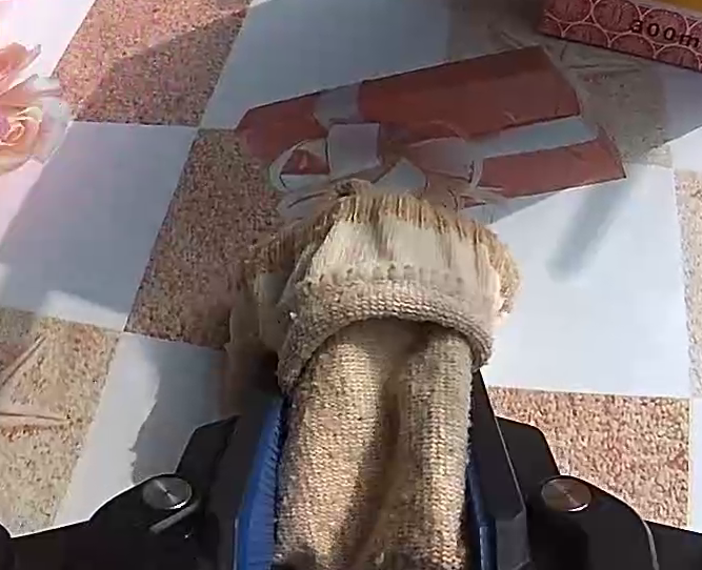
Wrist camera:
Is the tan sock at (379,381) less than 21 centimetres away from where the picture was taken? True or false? True
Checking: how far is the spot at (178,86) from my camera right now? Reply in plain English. Depth: 19 centimetres.
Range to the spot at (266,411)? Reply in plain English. About 10 centimetres from the camera.
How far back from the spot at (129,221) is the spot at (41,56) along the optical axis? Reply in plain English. Something like 4 centimetres.
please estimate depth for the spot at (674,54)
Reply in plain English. It's about 17 centimetres away.
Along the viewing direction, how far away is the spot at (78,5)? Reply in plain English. Its depth is about 21 centimetres.
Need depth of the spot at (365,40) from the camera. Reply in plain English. It's 19 centimetres away.
